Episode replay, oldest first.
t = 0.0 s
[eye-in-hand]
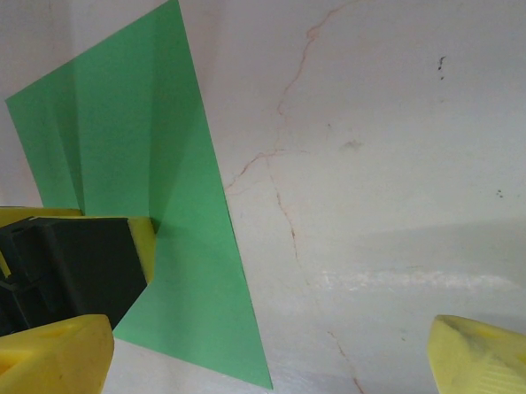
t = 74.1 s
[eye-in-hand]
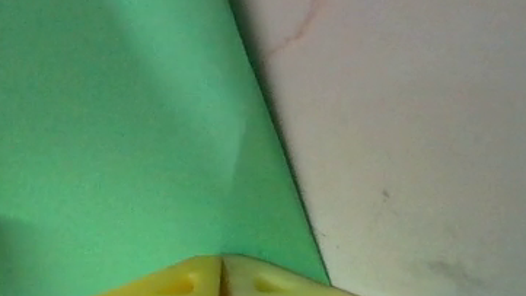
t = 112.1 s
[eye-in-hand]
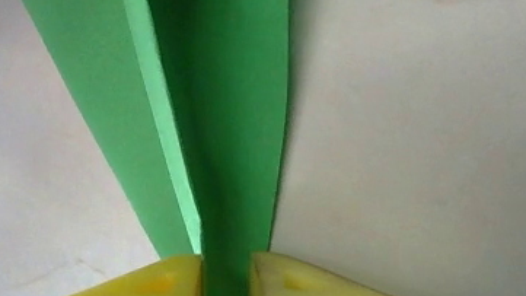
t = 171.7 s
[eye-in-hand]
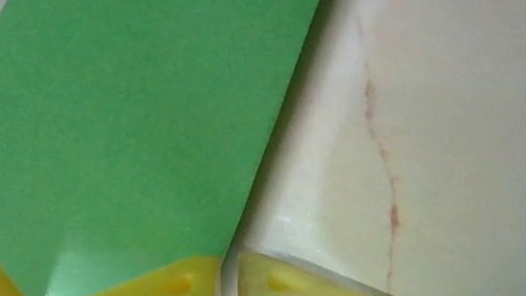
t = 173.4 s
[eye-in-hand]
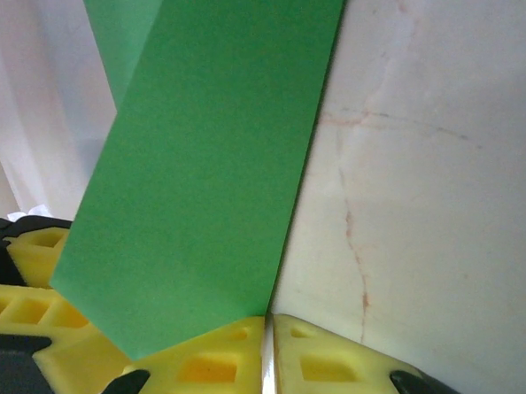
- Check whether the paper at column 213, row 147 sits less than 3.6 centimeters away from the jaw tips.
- nope
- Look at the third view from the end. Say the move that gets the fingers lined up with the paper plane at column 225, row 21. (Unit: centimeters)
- That's 0.1 centimeters left and 4.1 centimeters up.
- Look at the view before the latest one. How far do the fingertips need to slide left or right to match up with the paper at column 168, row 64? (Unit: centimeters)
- Roughly 0.9 centimeters left for the paper at column 168, row 64.
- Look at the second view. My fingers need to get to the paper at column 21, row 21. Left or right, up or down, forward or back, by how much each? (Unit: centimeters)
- To get to the paper at column 21, row 21: 3.6 centimeters left, 3.7 centimeters up and 2.2 centimeters forward.
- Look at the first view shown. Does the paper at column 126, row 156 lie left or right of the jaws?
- From what I can see, left.
